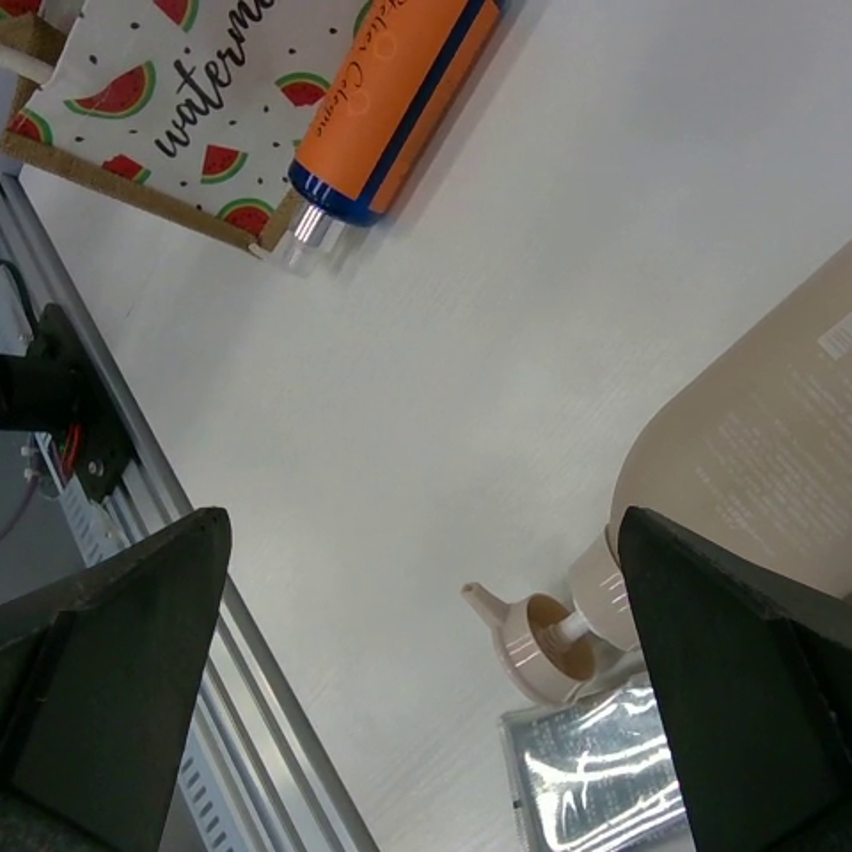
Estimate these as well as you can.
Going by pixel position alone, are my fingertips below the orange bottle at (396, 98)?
yes
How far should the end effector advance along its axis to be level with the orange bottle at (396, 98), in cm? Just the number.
27.2
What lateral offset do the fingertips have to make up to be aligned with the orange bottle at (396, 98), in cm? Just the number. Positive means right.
-1.4
